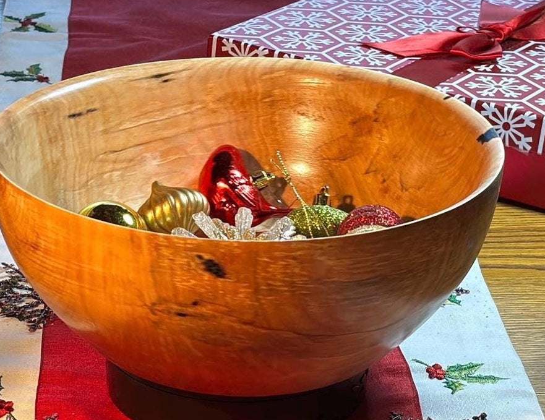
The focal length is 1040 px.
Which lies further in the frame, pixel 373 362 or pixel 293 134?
pixel 293 134

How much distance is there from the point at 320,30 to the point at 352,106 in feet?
1.22

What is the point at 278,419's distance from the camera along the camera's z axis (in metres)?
0.56

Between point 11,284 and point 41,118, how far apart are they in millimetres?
148

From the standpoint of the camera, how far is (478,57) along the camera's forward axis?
3.26 ft

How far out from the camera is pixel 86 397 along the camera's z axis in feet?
2.00

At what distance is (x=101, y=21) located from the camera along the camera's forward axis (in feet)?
4.18

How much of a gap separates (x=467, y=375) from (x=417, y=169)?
0.14 metres

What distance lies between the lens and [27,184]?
632mm

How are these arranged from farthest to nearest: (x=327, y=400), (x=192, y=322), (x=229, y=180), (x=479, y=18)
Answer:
(x=479, y=18), (x=229, y=180), (x=327, y=400), (x=192, y=322)

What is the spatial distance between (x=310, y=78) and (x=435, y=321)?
0.19 metres

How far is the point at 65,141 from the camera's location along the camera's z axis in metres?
0.67

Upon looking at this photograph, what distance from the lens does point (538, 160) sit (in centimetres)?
88

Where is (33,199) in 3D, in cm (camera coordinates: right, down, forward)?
(-12, -1, 50)

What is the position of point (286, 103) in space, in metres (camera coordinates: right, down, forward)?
(0.01, -0.07, 0.74)

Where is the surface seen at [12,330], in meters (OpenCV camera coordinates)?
(-0.17, 0.08, 0.68)

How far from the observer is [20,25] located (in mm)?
1271

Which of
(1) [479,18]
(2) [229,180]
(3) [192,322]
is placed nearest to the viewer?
(3) [192,322]

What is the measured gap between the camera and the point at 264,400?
0.56 metres

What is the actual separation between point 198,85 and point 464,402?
28cm

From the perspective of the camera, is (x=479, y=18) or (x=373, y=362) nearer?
(x=373, y=362)

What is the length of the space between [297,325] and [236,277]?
0.04 meters

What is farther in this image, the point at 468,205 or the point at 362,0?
the point at 362,0
